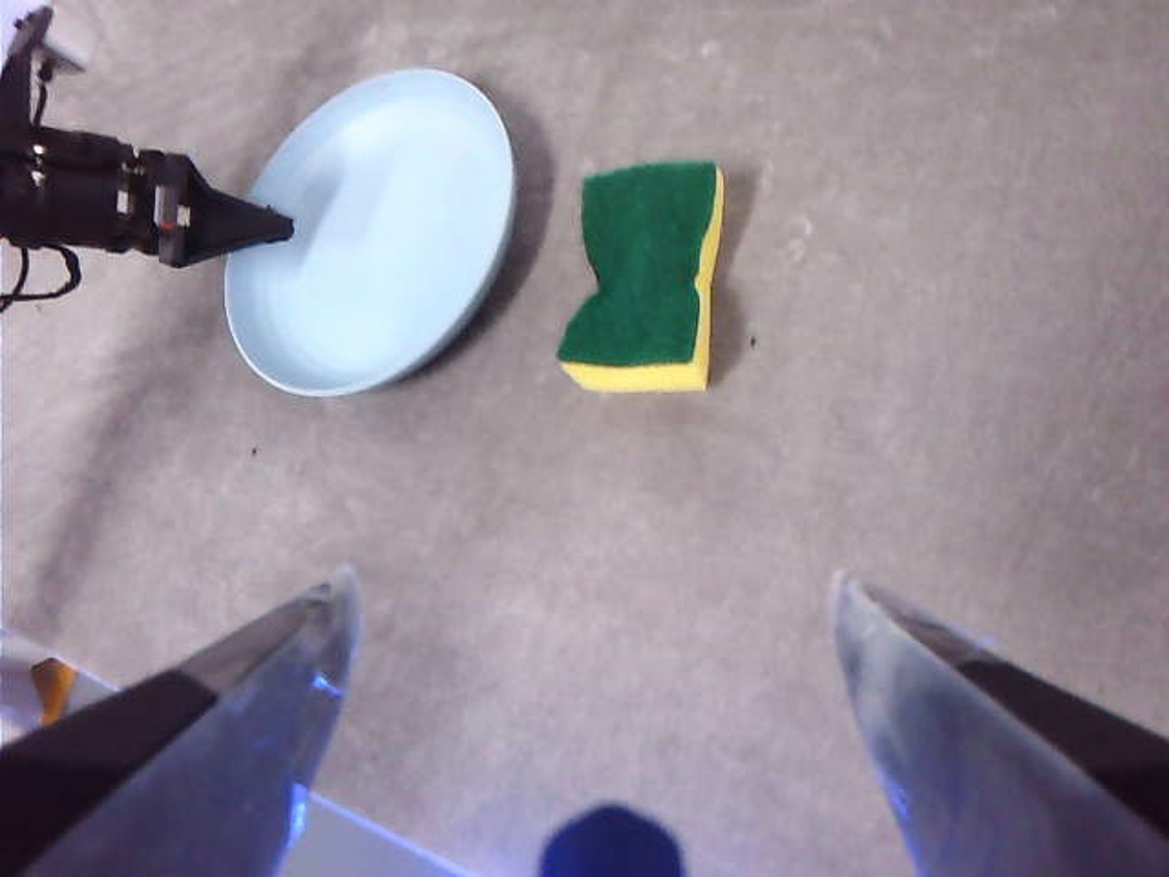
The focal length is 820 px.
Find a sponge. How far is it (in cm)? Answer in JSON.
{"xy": [643, 274], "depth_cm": 36.4}
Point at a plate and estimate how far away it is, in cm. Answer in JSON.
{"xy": [375, 227], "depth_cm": 48.4}
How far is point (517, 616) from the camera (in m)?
0.38
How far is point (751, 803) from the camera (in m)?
0.32
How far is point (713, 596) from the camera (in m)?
0.34
